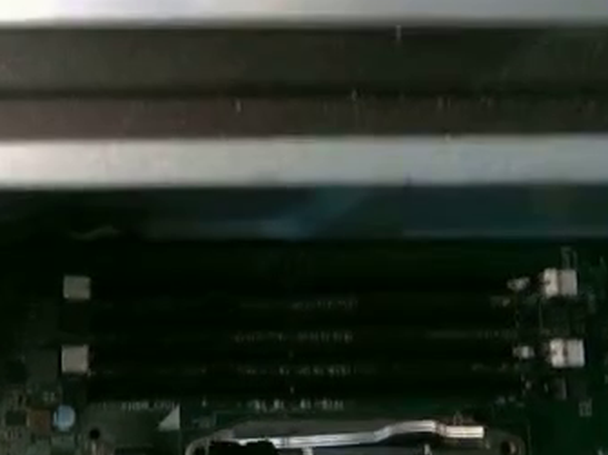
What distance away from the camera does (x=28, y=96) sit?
3.00 inches

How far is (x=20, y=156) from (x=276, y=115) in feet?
0.095

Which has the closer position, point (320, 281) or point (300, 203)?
point (300, 203)

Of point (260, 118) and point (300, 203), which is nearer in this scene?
point (260, 118)

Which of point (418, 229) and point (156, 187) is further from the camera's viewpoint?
point (418, 229)

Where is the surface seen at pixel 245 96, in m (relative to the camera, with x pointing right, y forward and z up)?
(-0.007, 0.080, 0.015)

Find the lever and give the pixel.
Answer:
[345, 435]

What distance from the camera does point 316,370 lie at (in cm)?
22.5

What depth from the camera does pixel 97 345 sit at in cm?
21.2

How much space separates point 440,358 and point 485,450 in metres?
0.029

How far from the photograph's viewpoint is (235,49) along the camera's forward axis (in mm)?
80

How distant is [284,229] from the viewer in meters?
0.219

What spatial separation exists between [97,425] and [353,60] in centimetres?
16.8

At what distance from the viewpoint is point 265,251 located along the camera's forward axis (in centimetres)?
22.9

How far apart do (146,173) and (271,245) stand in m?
0.153

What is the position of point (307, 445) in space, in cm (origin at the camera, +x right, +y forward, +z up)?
(0.0, 21.9, -6.5)

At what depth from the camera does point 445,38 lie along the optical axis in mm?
84

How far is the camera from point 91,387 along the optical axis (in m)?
0.211
